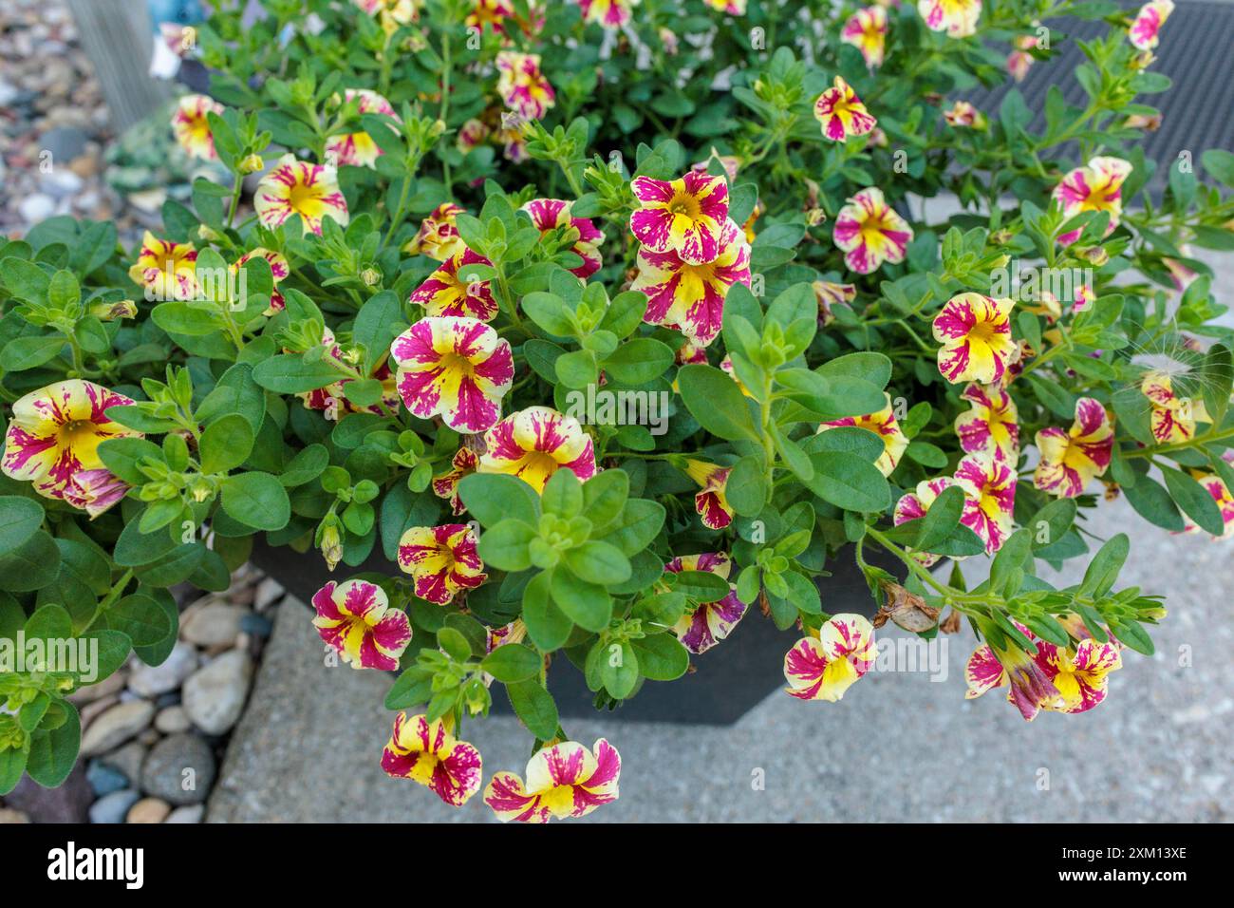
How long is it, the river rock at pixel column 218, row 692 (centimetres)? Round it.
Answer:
3 centimeters
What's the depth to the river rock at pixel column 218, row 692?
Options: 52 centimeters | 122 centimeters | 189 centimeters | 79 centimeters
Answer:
52 centimeters
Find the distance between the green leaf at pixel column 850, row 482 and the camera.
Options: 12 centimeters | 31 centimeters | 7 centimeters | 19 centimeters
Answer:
31 centimeters
